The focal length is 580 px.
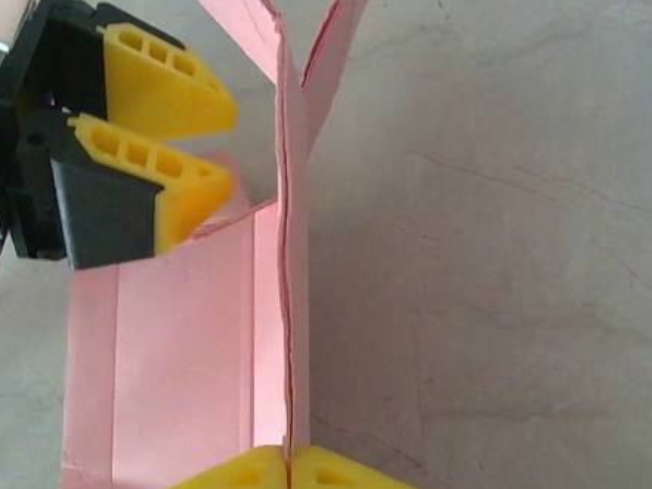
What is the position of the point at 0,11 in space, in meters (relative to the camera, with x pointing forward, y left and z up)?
(0.164, 0.095, 0.069)

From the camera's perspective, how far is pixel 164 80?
239 millimetres

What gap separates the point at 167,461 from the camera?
279 millimetres

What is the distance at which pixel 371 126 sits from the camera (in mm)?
272

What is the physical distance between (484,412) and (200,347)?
14.2 cm

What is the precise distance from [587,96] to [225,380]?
0.195 m

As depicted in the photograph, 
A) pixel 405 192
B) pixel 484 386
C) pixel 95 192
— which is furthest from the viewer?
pixel 405 192

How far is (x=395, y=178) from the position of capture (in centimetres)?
25.8

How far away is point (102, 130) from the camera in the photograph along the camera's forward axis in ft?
0.642

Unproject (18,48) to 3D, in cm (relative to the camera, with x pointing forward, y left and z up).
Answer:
(20.0, 11.0, 7.0)

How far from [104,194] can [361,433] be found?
136mm

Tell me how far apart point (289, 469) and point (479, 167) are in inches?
7.15

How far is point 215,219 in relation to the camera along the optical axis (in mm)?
304

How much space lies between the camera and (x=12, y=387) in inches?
14.94

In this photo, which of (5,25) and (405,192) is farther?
(405,192)

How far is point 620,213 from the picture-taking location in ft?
0.675

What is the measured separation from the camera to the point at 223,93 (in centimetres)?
25.1

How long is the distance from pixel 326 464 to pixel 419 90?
211 millimetres

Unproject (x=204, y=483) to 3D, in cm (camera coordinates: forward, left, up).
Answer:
(7.6, 1.6, -3.2)

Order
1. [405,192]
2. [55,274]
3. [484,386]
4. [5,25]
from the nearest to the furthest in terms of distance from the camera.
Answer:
1. [5,25]
2. [484,386]
3. [405,192]
4. [55,274]

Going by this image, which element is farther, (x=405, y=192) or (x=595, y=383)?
(x=405, y=192)

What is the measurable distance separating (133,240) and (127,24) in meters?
0.093

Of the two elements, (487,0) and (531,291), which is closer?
(531,291)
